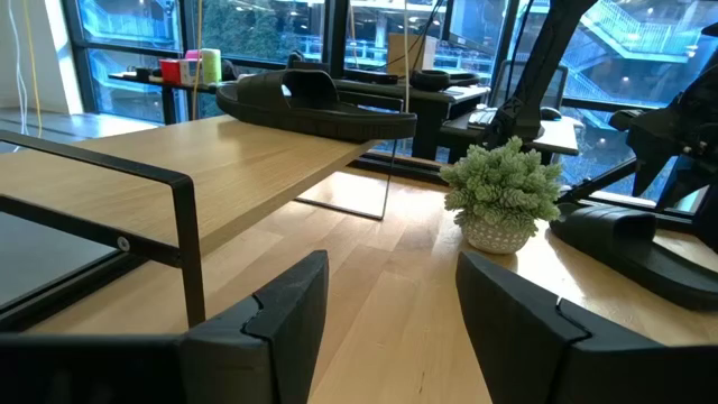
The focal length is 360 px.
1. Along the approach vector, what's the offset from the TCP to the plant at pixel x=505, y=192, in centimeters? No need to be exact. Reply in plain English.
Looking down the gripper's axis, the fingertips are behind the plant at pixel x=505, y=192 by 32 centimeters.
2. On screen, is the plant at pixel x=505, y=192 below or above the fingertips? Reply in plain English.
In the camera image, the plant at pixel x=505, y=192 is above the fingertips.
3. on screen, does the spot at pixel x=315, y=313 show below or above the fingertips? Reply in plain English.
In the picture, the spot at pixel x=315, y=313 is below the fingertips.
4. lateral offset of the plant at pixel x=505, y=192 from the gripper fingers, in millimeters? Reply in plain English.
Lining my fingers up with the plant at pixel x=505, y=192 takes a sideways move of 161 millimeters to the right.
